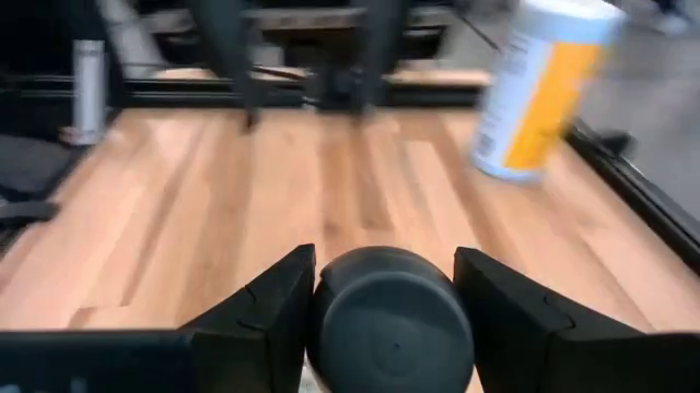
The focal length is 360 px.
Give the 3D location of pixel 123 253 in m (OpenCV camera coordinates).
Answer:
(-0.234, 0.057, 0.365)

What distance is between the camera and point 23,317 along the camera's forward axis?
30.7 centimetres

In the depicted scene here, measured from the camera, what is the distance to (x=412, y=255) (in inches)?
3.38

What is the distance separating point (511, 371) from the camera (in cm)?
7.2

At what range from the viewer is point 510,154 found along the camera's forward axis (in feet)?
1.528

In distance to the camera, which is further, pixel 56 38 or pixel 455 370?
pixel 56 38

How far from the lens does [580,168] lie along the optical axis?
52.6cm

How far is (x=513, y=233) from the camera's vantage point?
16.44 inches

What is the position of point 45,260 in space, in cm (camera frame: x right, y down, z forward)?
(-30.5, 6.2, 35.4)

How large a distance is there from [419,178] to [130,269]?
14.01 inches

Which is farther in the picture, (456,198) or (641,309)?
(456,198)

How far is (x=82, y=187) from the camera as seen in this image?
43.8cm

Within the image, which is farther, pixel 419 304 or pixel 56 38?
pixel 56 38

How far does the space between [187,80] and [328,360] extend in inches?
26.36

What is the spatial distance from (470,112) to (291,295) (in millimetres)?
638

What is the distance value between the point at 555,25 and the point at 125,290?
501 millimetres

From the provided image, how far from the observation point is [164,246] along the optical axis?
0.376 m

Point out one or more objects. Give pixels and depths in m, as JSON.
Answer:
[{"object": "dark bottle", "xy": [389, 311], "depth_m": 0.074}]
